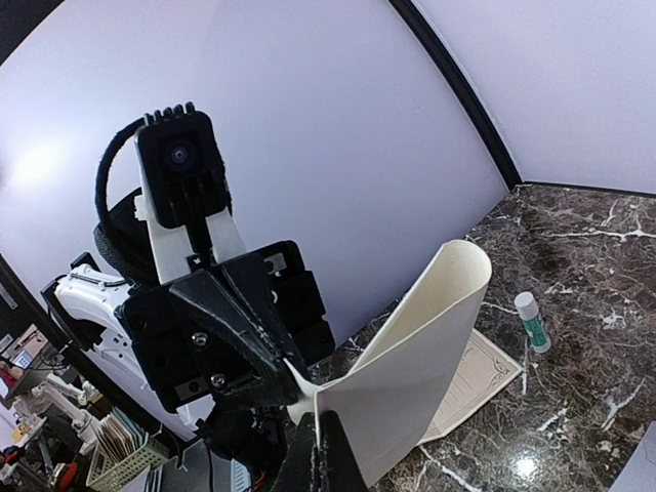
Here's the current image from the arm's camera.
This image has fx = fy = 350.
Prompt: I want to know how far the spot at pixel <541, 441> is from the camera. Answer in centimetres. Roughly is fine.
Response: Roughly 27 centimetres from the viewpoint.

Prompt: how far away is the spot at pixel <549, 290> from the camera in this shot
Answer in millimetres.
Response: Roughly 426 millimetres from the viewpoint.

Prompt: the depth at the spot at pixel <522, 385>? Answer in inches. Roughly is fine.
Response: Somewhere near 14 inches.

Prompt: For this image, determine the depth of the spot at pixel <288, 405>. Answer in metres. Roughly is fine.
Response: Approximately 0.10 metres.

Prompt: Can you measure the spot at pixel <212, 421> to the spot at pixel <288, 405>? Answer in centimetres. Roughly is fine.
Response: Just about 43 centimetres.

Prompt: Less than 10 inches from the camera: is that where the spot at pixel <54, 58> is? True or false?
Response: false

